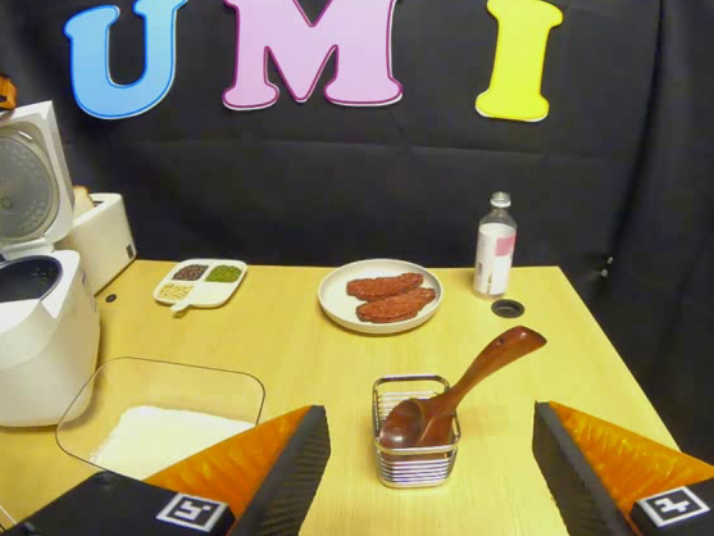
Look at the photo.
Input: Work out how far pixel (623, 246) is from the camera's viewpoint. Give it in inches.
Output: 35.1 inches
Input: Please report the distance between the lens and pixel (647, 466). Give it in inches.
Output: 3.1 inches
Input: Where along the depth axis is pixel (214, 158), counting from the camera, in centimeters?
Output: 79.0 centimeters
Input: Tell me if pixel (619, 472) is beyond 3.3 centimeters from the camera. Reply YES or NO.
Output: YES
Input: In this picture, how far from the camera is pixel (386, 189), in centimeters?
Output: 82.7 centimeters
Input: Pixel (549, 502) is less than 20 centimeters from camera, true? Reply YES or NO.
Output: NO
